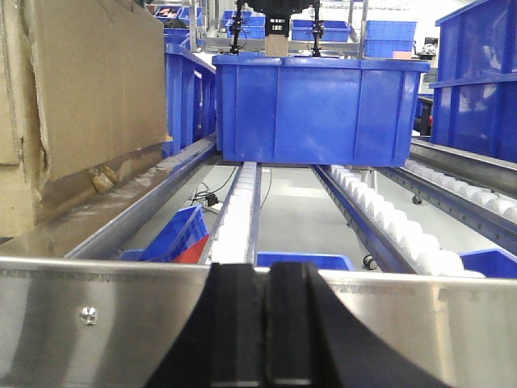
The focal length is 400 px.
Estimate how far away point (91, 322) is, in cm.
20.7
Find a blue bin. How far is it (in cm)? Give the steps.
Pixel: (319, 105)
Opposite edges: (217, 106), (414, 115)
Size in the image = √((414 - 217)² + (115 - 106)²) = 197 px
Physical size ≈ 32.8 cm
Depth = focal length · physical size / size in the image = 400 · 32.8 / 197 = 66.6 cm
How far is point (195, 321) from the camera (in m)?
0.086
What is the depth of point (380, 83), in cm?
64.7
